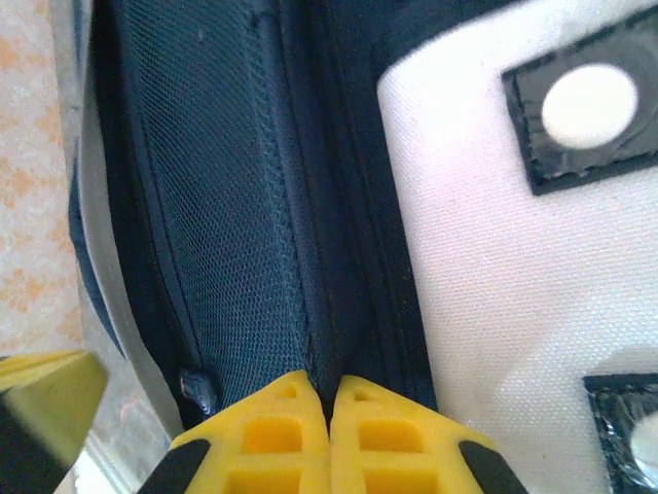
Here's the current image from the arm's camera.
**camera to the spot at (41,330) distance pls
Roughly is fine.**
Approximately 55 cm

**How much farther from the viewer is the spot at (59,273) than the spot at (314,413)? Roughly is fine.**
Approximately 47 cm

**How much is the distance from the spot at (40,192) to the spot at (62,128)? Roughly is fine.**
Approximately 9 cm

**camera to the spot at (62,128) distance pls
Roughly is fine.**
Approximately 50 cm

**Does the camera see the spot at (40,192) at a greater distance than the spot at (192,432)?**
Yes

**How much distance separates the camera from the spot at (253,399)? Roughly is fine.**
Approximately 8 cm

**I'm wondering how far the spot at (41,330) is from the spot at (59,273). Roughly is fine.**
Approximately 9 cm

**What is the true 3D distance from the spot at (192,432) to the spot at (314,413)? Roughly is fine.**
Approximately 2 cm

